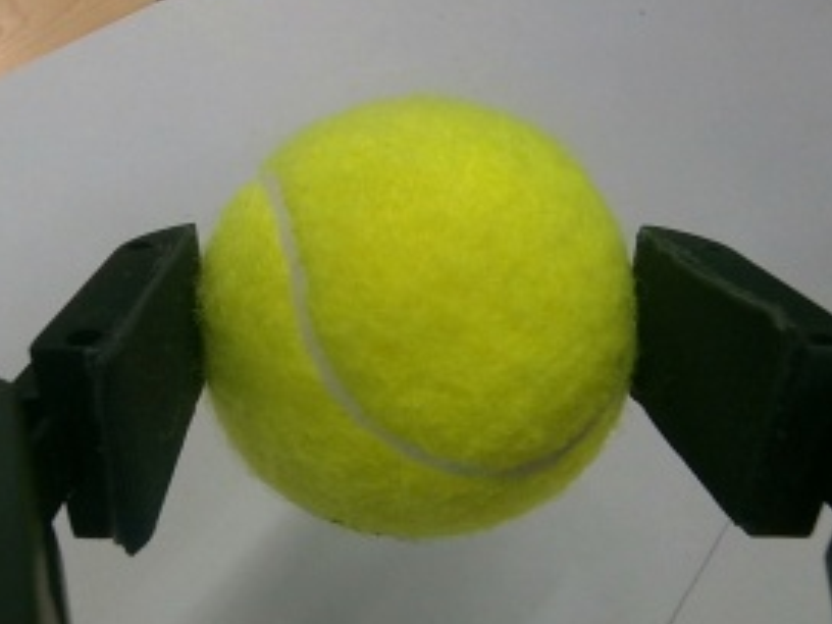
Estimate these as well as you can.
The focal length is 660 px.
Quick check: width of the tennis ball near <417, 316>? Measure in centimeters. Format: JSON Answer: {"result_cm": 6.8}
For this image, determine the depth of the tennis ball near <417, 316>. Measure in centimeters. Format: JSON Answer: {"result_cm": 8.9}
